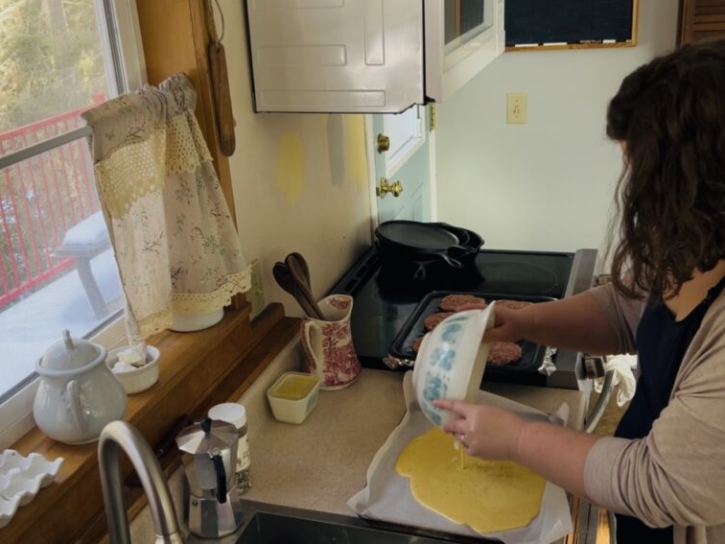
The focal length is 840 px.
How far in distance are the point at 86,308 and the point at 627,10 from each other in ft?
8.09

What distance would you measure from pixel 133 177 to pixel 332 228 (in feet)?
2.83

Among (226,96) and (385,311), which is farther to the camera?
(385,311)

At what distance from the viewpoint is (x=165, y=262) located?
4.43ft

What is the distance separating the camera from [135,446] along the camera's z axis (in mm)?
877

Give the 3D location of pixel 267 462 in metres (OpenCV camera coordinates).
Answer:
(-0.16, 0.32, 1.43)

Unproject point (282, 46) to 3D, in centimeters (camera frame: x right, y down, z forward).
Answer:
(-15, -41, 154)

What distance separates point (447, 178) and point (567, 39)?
736mm

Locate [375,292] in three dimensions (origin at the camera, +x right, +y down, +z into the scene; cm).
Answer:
(3, 5, 206)

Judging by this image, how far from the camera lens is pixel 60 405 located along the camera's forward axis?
1.12 m

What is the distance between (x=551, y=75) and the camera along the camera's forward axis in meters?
3.28

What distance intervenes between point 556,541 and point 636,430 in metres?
0.21

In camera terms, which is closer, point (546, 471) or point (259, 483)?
point (546, 471)

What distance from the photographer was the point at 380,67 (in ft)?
4.85

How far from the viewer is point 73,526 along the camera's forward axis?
1.12 metres

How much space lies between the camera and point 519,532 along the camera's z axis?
124 cm

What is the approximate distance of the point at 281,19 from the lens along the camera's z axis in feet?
4.98

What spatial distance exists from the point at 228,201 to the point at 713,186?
86 centimetres

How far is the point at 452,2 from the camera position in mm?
1522

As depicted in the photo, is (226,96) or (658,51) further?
(658,51)

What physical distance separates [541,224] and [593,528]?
220 cm

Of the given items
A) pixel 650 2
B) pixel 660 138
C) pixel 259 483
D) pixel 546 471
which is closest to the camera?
pixel 660 138

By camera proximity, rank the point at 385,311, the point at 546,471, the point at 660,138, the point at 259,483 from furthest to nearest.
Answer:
the point at 385,311 > the point at 259,483 > the point at 546,471 > the point at 660,138
